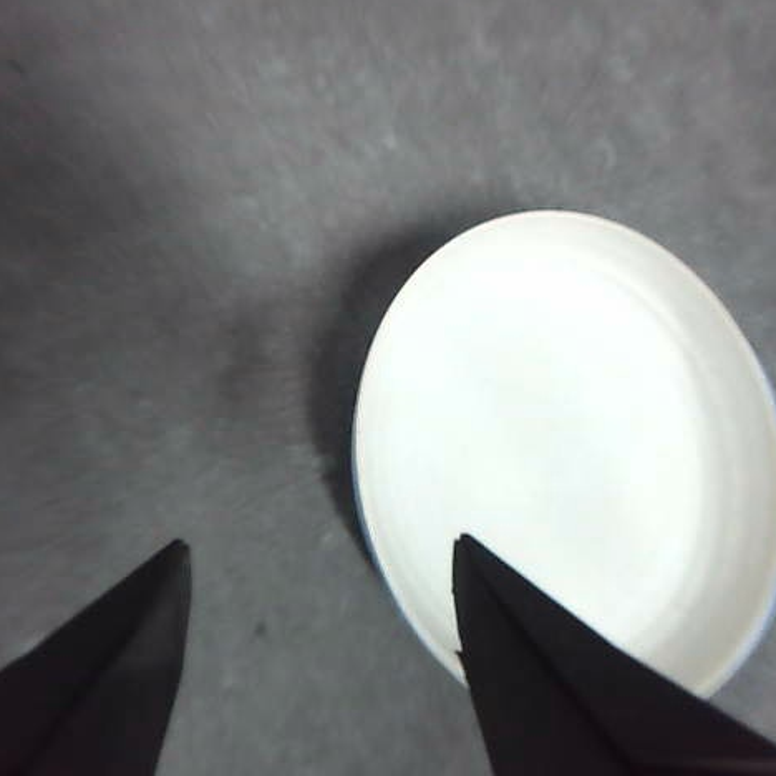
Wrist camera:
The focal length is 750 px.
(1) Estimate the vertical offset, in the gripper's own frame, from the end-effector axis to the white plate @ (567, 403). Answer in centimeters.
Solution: 5.5 down
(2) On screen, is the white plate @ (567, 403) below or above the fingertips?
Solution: above
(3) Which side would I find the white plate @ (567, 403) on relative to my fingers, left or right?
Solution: right
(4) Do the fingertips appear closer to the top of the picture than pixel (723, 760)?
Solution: yes
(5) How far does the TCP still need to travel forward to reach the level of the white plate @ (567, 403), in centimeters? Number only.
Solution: 20.1
